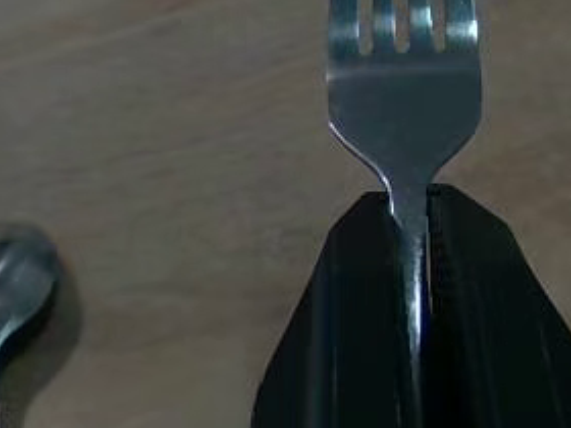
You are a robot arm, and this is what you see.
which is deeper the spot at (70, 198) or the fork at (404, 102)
spot at (70, 198)
